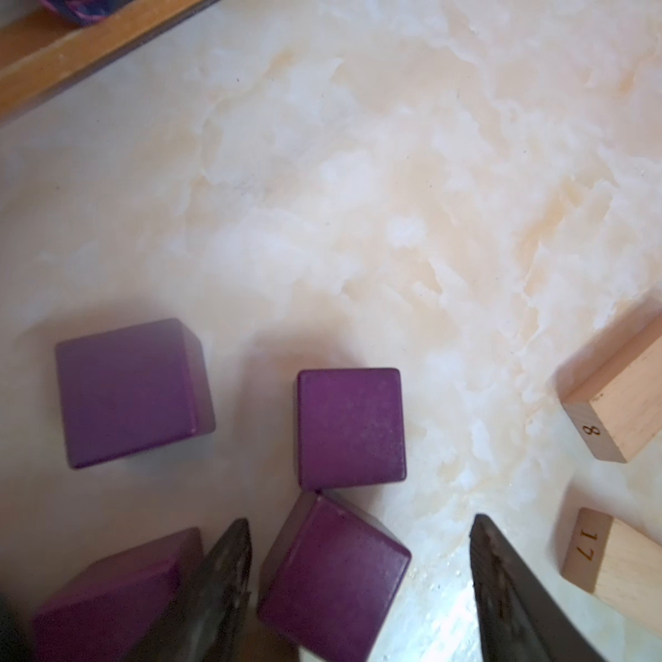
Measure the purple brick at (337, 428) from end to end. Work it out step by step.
Physical span: about 2.9 cm
Opposite edges: (297, 430), (403, 426)
Span in pixels = sqrt((403 - 297)^2 + (430 - 426)^2) = 106 px
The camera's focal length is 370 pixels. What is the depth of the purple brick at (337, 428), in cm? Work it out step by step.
Distance from the camera = focal length * physical span / span in pixels = 370 * 2.9 / 106 = 10.1 cm
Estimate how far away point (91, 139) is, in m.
0.13
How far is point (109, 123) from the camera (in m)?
0.13
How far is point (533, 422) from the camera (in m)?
0.14
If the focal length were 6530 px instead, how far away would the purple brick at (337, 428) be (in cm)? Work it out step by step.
Distance from the camera = focal length * physical span / span in pixels = 6530 * 2.9 / 106 = 178.7 cm
